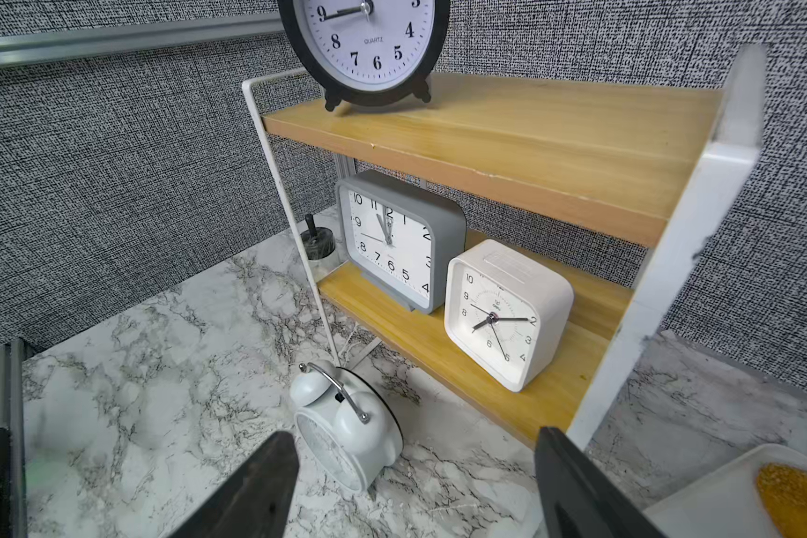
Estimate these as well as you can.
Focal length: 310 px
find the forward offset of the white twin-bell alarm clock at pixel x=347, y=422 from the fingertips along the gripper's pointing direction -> Around 13 centimeters forward.
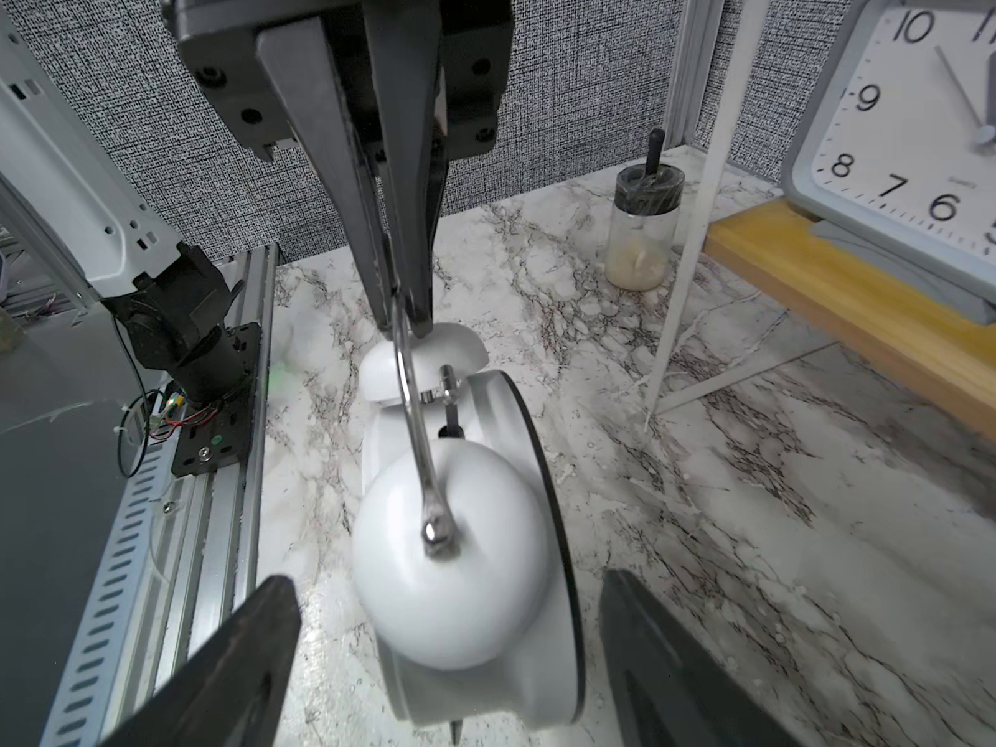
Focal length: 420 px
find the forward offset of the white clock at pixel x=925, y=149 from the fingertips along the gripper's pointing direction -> Around 15 centimeters forward.
